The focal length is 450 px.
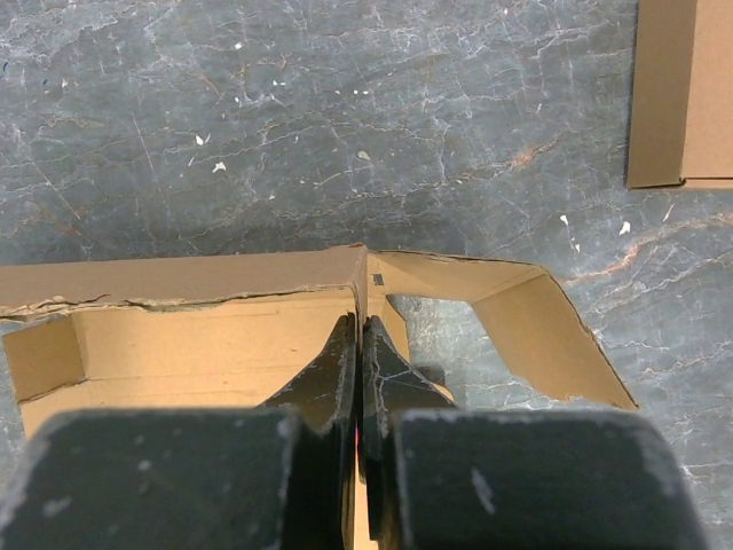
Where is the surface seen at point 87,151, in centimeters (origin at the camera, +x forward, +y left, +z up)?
(34.4, 21.7, 9.7)

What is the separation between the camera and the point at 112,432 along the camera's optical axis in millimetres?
33

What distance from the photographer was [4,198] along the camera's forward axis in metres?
0.352

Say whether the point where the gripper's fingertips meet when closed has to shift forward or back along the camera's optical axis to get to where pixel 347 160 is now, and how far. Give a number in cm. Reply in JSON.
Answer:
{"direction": "forward", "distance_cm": 19.0}

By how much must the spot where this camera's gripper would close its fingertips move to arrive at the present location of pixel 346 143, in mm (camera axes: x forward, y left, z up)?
(188, 13, 117)

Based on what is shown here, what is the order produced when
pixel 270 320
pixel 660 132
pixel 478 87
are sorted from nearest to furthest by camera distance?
pixel 660 132 < pixel 478 87 < pixel 270 320

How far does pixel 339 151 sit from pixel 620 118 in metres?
0.210

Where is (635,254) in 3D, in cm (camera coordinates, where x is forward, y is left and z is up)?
(34.4, -20.8, 1.7)

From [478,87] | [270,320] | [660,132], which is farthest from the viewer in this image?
[270,320]

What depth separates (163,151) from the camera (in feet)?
1.124

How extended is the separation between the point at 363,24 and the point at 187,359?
0.293 m

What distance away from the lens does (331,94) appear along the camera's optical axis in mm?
332

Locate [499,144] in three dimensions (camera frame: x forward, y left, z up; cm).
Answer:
(33.4, -10.0, 9.9)

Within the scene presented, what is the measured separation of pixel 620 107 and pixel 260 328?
1.053ft

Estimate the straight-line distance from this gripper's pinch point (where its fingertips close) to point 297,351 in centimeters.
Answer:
22.2

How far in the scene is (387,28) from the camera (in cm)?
32.4

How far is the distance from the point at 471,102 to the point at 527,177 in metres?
0.070

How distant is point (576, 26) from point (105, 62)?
0.349 meters

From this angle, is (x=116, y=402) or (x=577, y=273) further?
(x=116, y=402)

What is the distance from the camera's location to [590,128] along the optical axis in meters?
0.331

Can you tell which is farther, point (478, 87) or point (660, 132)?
point (478, 87)

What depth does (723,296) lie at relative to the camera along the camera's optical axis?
1.136 feet

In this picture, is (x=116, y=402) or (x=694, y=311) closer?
(x=694, y=311)

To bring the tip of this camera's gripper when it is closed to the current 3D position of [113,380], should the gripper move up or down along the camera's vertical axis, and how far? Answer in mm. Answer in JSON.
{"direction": "down", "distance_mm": 70}

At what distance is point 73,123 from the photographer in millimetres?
341

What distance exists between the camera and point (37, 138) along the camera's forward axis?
0.344 metres

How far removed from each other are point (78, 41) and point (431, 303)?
13.09 inches
